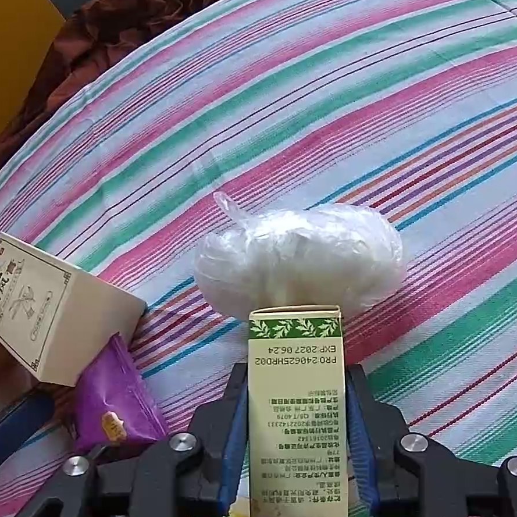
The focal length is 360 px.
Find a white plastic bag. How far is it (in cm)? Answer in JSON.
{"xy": [340, 255], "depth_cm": 11.4}
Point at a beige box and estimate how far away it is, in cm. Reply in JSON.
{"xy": [56, 315], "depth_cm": 12.2}
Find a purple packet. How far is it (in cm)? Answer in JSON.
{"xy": [114, 407], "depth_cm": 12.4}
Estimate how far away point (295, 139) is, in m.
0.177
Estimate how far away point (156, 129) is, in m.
0.211
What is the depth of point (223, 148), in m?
0.188
